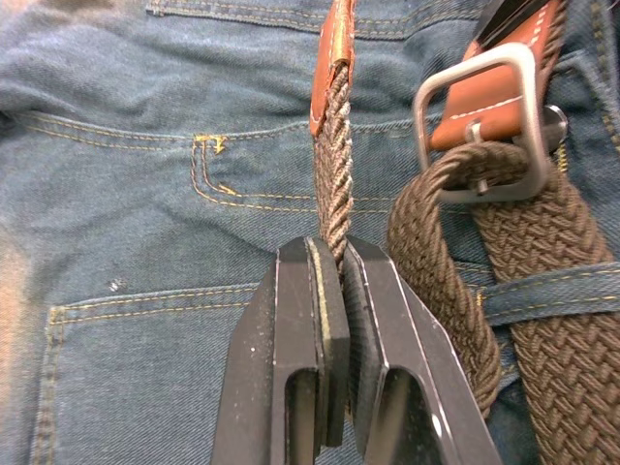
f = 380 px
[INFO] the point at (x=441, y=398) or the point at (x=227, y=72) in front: The point at (x=441, y=398)
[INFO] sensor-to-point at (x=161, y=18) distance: 222 mm
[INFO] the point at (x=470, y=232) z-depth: 136 mm
